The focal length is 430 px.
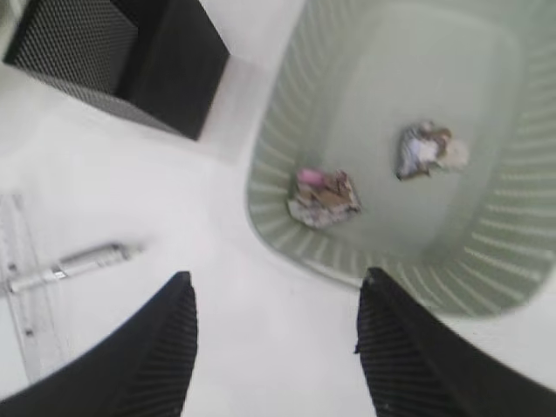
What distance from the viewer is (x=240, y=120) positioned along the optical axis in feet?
0.986

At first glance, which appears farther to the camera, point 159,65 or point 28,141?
point 28,141

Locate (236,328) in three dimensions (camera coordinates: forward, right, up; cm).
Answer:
(29.6, -2.8, -8.2)

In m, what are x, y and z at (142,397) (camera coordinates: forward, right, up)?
(0.076, -0.023, -0.033)

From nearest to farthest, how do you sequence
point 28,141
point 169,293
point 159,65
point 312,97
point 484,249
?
1. point 169,293
2. point 159,65
3. point 484,249
4. point 312,97
5. point 28,141

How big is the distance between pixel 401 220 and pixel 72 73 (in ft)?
0.757

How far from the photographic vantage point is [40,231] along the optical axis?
12.23 inches

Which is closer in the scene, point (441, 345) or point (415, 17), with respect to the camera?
point (441, 345)

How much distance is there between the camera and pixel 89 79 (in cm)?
27.7

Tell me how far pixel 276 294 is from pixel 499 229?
5.69 inches

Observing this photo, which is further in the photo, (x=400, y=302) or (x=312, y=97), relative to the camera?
(x=312, y=97)

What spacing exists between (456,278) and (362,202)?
80 mm

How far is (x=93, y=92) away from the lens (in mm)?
219

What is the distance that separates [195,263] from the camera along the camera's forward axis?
299 millimetres

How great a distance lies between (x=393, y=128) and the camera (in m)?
0.299

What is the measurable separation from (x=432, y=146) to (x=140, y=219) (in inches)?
8.05

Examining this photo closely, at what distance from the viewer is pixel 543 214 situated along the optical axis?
0.723ft

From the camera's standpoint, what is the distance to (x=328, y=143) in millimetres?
303

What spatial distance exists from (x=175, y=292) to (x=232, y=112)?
218 millimetres

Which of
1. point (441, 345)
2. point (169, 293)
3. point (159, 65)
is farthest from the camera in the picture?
point (159, 65)

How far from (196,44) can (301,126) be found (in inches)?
3.32

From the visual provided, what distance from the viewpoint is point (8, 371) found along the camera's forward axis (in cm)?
31.0

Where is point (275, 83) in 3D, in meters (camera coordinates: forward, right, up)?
(0.216, -0.001, 0.064)
